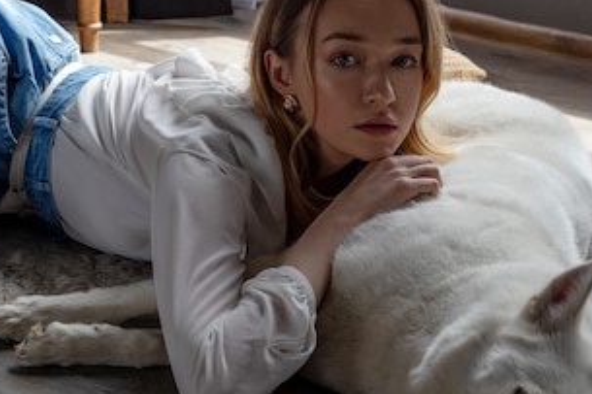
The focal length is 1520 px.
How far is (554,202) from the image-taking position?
192 cm

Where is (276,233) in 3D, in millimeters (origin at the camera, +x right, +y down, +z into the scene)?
(-23, 44, 1818)

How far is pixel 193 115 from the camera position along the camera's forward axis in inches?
72.5

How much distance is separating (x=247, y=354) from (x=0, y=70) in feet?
1.99

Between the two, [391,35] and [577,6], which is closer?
[391,35]

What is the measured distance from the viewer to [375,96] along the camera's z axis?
1.72m

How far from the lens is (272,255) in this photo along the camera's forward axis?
1.81 metres

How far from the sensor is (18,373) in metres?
1.75

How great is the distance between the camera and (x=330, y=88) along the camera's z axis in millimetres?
1738

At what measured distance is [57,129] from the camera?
2.02 m

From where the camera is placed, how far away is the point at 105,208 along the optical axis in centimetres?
200

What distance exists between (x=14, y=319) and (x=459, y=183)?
56cm

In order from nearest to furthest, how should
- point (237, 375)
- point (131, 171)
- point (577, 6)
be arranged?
1. point (237, 375)
2. point (131, 171)
3. point (577, 6)

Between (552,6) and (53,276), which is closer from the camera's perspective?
(53,276)

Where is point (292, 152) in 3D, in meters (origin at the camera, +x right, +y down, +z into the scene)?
(0.00, -0.05, 1.80)

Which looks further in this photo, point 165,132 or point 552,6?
point 552,6

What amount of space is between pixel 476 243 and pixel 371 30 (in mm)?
268

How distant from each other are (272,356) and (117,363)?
234 mm

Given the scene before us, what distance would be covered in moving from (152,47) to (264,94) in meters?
1.46

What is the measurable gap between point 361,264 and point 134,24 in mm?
1873

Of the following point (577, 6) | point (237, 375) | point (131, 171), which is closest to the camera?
point (237, 375)

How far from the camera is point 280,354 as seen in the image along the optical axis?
164cm

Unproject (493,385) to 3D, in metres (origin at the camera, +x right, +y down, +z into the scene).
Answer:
(0.19, 0.18, 1.50)
